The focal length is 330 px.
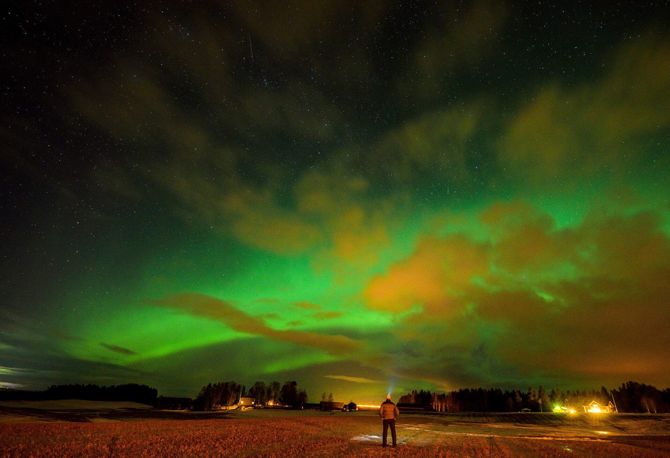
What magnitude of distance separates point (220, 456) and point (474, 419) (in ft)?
255

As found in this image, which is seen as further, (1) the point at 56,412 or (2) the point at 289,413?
(2) the point at 289,413

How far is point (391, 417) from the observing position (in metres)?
18.6

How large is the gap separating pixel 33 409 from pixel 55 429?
184ft

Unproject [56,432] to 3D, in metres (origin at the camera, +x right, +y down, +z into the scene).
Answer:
(-17.79, 13.00, 21.09)

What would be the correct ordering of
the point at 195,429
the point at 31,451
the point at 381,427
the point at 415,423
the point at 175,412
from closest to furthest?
the point at 31,451, the point at 195,429, the point at 381,427, the point at 415,423, the point at 175,412

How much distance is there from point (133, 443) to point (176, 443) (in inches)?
87.2

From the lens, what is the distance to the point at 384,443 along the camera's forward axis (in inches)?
725

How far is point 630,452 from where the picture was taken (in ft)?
69.9

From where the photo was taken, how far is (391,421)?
60.8 ft

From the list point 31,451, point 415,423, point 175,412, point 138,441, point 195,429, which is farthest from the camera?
point 175,412

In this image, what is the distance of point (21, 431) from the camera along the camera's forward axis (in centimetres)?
2088

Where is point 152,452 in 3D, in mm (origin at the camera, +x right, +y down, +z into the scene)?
(-7965, 9779, 14430)

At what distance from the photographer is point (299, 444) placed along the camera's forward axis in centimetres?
1875

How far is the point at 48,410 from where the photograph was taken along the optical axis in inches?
2427

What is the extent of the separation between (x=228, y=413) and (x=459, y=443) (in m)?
52.2

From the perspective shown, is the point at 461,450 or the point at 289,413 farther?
the point at 289,413

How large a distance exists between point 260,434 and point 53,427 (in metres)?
16.0

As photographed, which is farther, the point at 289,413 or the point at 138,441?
the point at 289,413

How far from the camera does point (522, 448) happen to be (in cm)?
2144

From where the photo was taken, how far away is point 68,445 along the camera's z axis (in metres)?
15.8

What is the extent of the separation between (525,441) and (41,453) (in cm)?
3119

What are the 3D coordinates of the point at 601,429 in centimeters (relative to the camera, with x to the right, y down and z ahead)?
(4078, 3063, 5056)
